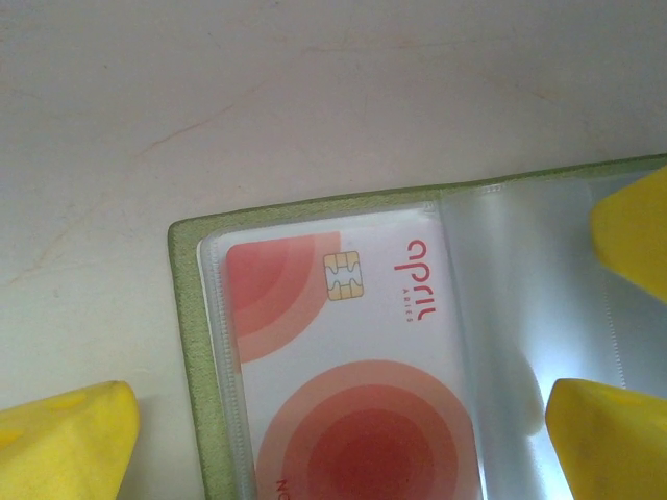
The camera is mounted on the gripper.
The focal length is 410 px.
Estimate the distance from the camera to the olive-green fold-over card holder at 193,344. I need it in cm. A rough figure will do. 10
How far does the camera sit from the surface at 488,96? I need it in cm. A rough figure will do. 12
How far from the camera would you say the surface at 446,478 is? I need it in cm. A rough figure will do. 10
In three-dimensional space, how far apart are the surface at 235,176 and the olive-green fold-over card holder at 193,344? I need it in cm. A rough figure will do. 4
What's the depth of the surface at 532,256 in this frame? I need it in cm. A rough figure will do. 12
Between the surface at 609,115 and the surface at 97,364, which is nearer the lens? surface at 97,364
